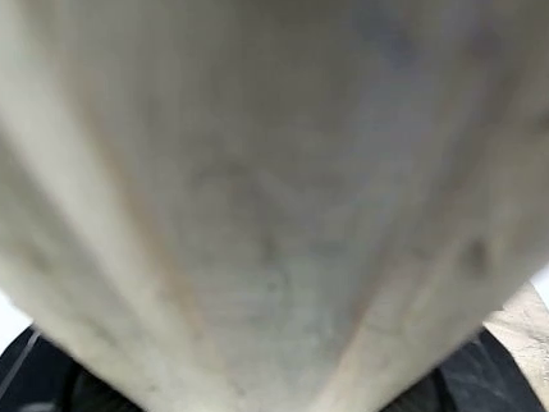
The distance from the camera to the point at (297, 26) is 3.5 cm.
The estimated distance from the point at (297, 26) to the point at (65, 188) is 3.1 cm.
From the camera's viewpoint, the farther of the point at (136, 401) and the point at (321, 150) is the point at (136, 401).
